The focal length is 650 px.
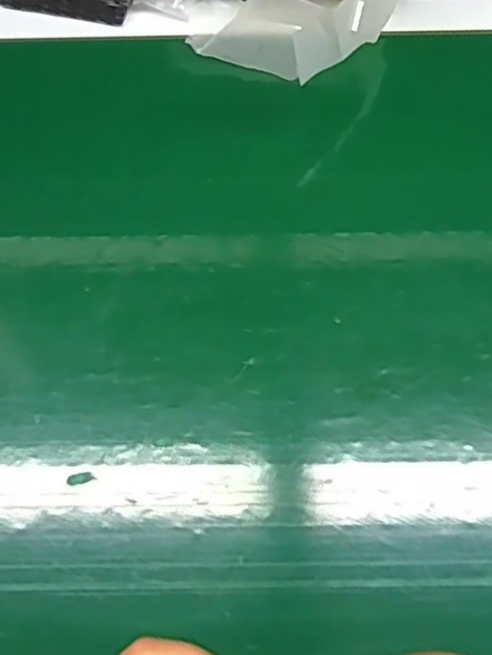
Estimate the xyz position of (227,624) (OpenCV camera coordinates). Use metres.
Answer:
(-0.009, 0.129, 0.337)

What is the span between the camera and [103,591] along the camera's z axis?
34.3 cm

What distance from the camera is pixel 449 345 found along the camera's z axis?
37.9cm

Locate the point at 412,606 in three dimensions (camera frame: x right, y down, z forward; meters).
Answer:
(0.077, 0.123, 0.341)

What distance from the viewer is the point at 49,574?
13.60 inches

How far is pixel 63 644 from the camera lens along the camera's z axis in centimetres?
34.1

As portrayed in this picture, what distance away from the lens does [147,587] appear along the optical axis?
0.343 m

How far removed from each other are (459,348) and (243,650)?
0.184 metres

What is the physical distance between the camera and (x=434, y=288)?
0.392 metres

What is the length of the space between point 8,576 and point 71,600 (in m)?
0.033

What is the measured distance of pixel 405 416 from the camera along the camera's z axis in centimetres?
36.7

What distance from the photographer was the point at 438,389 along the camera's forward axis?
0.372 metres

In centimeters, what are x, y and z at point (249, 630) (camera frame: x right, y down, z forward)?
(0.1, 13.1, 33.6)

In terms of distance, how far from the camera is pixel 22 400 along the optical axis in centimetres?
121.5
